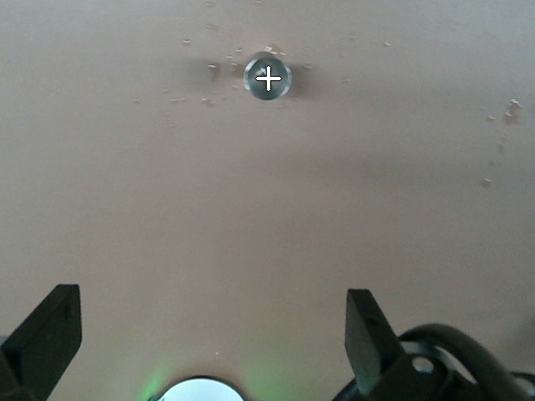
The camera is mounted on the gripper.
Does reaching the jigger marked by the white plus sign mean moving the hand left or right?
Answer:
right
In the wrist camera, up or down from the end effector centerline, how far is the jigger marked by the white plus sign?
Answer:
up: 100 millimeters
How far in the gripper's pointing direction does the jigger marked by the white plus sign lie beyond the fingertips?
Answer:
335 millimeters
